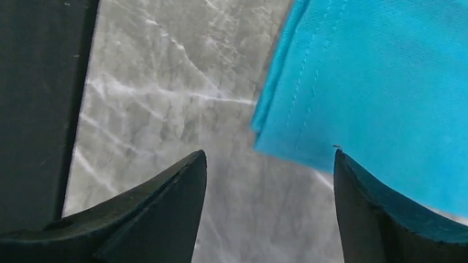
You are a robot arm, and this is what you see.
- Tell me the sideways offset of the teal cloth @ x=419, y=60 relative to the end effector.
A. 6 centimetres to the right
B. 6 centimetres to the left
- A
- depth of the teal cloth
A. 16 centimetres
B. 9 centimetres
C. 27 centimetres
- A
